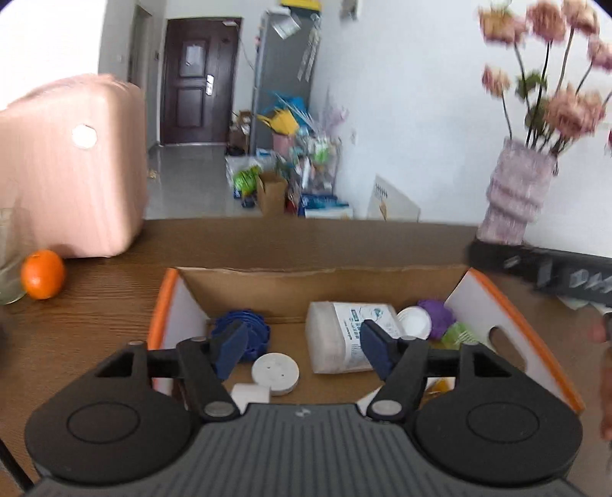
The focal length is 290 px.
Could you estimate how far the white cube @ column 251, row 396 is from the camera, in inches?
~6.6 inches
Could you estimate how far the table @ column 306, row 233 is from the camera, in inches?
~17.7 inches
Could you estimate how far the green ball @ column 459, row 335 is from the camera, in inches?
~10.1 inches
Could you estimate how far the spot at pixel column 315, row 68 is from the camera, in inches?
~91.5 inches
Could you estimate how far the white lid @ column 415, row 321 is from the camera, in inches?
~10.4 inches
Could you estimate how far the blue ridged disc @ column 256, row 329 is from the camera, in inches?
~9.7 inches
